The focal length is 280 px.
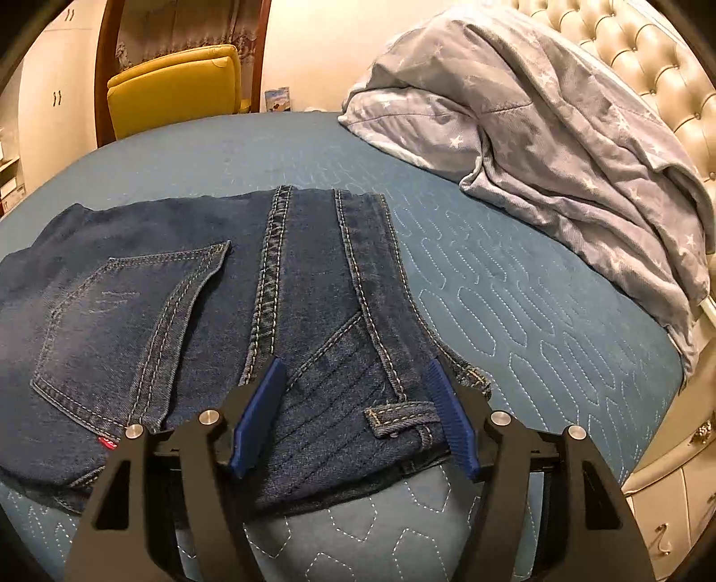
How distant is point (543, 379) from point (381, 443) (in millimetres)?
122

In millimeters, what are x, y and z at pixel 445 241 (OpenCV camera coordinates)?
(81, -55, 254)

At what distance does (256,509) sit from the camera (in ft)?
0.240

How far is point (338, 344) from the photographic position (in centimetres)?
11.2

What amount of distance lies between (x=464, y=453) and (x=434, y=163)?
474 mm

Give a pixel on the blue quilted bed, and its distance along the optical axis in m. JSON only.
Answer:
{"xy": [492, 291], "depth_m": 0.204}

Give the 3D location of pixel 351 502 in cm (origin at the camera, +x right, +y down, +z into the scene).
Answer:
(-0.4, 8.1, 8.8)

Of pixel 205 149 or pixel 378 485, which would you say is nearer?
pixel 378 485

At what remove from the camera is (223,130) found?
0.654 metres

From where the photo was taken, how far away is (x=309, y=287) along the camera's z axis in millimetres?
130

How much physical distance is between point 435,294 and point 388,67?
1.946ft

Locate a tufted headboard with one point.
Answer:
(648, 53)

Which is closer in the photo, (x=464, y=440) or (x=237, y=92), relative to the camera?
(x=464, y=440)

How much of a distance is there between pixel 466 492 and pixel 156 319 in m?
0.162

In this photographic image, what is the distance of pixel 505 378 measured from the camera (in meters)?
0.142

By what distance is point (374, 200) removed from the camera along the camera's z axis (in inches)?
7.48

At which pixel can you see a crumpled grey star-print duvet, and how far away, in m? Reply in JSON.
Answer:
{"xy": [559, 134], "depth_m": 0.273}

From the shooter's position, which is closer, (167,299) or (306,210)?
(167,299)

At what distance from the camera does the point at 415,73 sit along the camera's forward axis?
0.397m

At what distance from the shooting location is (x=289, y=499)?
74 millimetres
